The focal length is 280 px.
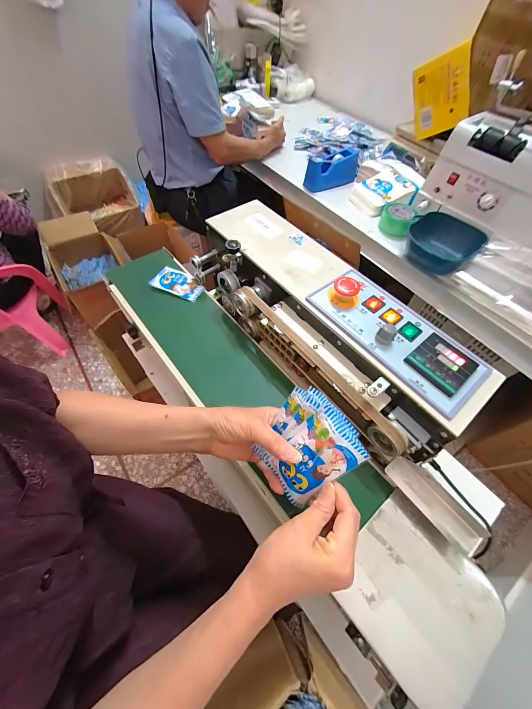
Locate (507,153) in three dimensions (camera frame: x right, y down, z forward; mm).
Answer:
(650, -542, 749)

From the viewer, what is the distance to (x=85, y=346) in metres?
1.378

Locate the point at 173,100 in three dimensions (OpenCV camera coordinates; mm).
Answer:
(-280, -771, 845)

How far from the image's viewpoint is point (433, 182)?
902mm

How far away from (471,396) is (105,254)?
5.582ft

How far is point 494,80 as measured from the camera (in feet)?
2.714

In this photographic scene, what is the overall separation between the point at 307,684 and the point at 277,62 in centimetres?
221.7

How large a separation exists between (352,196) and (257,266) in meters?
0.750

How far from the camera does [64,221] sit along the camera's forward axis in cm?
142.2

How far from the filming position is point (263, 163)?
3.762 feet

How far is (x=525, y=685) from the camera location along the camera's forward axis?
2.072 feet

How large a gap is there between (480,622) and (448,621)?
0.035m

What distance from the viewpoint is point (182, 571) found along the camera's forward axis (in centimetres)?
48.2

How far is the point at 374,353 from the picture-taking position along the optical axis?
38.8cm

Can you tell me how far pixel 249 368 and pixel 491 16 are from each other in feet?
3.963

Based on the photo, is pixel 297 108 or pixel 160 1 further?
pixel 297 108

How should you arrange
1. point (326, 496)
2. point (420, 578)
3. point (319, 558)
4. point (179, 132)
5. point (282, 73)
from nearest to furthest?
point (319, 558) → point (326, 496) → point (420, 578) → point (179, 132) → point (282, 73)

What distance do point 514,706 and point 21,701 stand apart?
96.9cm

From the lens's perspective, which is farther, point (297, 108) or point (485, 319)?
point (297, 108)

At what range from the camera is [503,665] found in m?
0.677

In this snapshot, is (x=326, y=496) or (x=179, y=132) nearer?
(x=326, y=496)

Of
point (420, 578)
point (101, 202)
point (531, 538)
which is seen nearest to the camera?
point (420, 578)

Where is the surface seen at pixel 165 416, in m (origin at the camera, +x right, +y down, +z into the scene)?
(-0.120, 0.075, 0.336)
